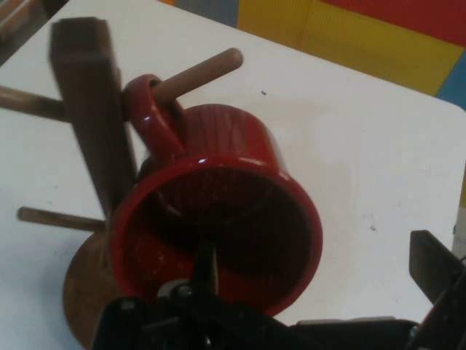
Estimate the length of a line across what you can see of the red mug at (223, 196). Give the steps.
True size ≈ 8.1 cm
Endpoints: (134, 188), (313, 204)
Size in pixels = sqrt((313 - 134)^2 + (204 - 188)^2) = 180 px
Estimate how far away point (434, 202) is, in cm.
51.7
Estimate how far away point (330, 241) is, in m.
0.480
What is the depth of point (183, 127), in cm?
22.5
